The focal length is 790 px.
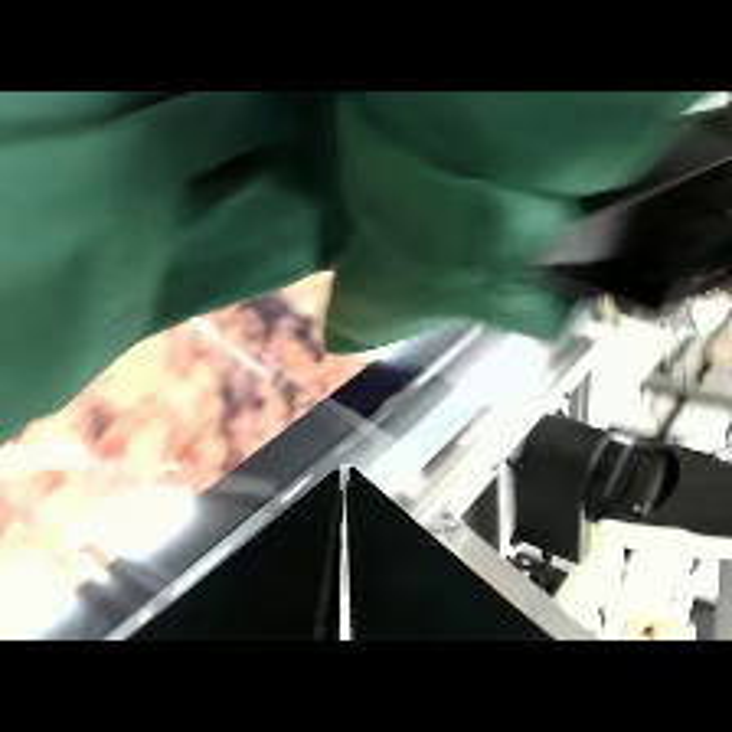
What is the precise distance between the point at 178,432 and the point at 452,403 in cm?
30.7

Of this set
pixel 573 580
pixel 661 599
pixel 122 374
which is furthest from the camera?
pixel 661 599

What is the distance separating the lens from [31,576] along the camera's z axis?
0.380 m

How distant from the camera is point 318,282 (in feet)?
1.601

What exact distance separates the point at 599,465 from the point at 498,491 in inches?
3.81

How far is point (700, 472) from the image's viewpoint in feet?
2.394

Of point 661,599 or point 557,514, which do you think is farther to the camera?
point 661,599

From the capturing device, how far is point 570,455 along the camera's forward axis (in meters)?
0.737

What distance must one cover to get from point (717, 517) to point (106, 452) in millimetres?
565

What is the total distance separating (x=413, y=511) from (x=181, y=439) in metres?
0.280

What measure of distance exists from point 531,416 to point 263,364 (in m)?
0.387

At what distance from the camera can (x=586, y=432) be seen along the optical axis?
749 mm

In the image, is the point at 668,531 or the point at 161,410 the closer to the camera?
the point at 161,410

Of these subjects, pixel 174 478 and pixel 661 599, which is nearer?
pixel 174 478

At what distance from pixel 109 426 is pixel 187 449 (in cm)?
6.0

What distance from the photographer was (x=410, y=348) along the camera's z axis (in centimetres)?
60.6

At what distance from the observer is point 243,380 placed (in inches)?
18.20

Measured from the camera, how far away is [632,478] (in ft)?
2.368

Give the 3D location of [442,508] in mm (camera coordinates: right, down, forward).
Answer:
(87, 112, 674)

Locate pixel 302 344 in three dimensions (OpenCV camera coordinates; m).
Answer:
(-0.024, -0.021, 0.497)

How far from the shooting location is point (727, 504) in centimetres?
71.3

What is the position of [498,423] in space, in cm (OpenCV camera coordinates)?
(15.1, 4.3, 75.5)

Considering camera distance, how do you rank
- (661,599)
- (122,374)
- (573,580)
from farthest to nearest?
1. (661,599)
2. (573,580)
3. (122,374)
